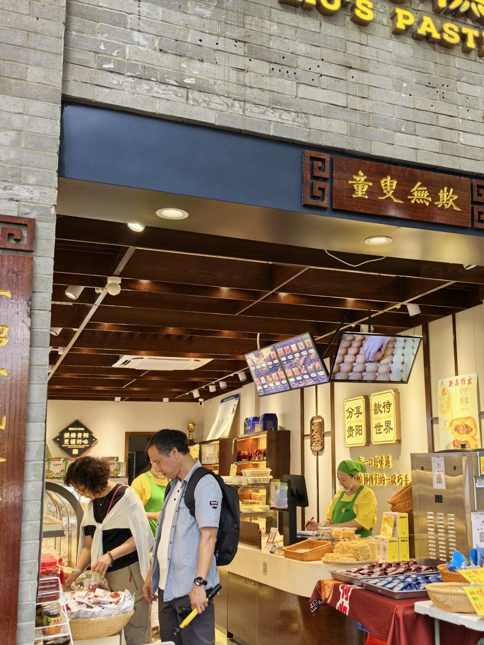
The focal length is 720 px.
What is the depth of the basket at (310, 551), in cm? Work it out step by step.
Endpoints: (283, 551), (331, 548)
Real size ≈ 34.6 cm
Apparent size = √((331 - 283)² + (551 - 548)²) = 48 px
Distance from the camera = focal length × real size / apparent size = 720 × 34.6 / 48 = 519.0 cm
